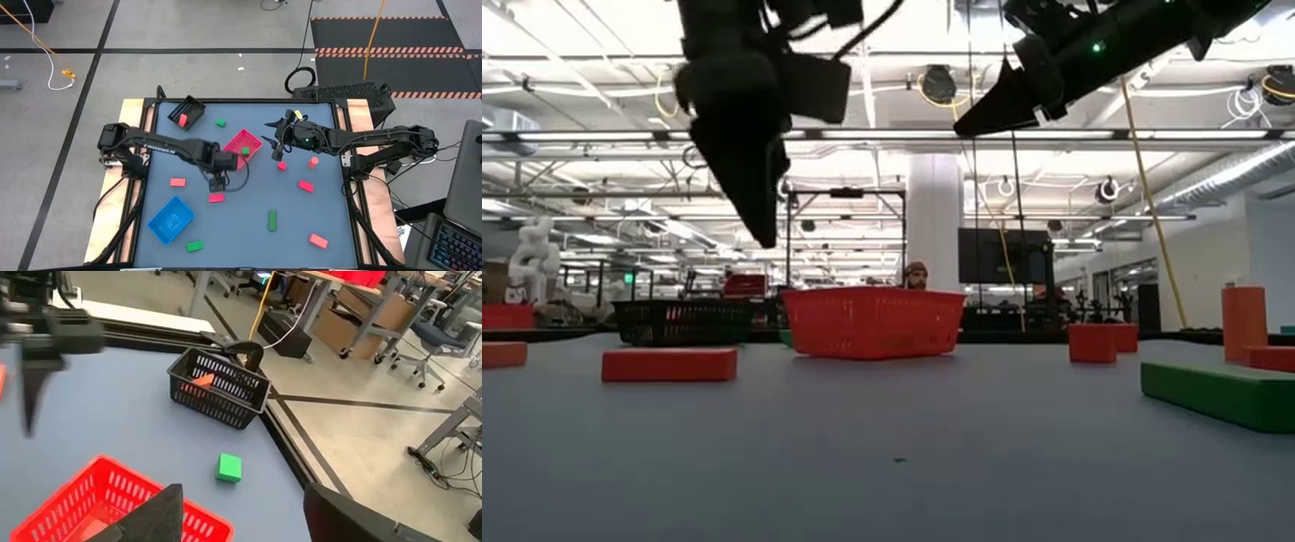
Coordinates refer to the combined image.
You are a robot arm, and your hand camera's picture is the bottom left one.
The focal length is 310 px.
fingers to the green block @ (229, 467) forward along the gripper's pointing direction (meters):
0.266
